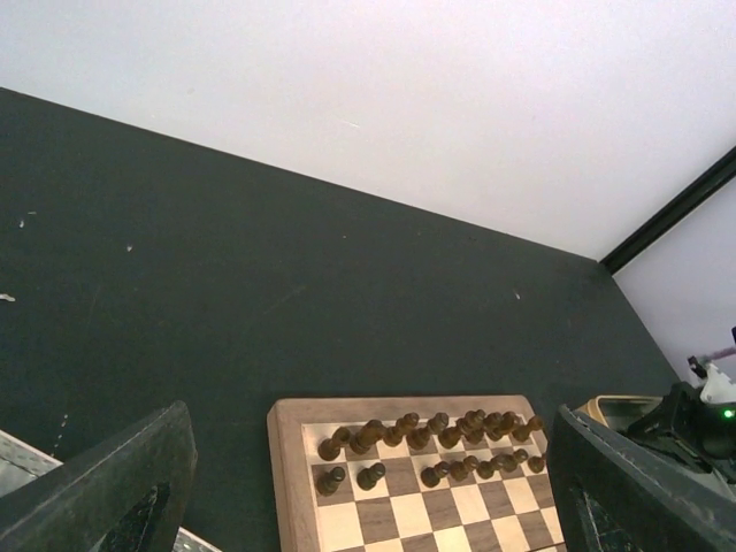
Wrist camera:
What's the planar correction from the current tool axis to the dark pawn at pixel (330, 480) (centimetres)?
Move the gripper 3.1 centimetres left and 19.8 centimetres down.
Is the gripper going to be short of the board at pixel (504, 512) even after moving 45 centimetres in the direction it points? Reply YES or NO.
NO
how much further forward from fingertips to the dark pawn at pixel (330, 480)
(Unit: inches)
About 6.1 inches along the axis.
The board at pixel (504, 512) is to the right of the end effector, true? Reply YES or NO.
YES
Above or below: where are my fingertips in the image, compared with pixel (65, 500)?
In the image, the fingertips are above pixel (65, 500).
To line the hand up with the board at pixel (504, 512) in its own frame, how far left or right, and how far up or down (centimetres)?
The alignment correction needed for the board at pixel (504, 512) in the end effector's frame is 11.3 centimetres right and 28.0 centimetres down.
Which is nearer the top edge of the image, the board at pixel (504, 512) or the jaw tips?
The jaw tips are closer to the top edge than the board at pixel (504, 512).
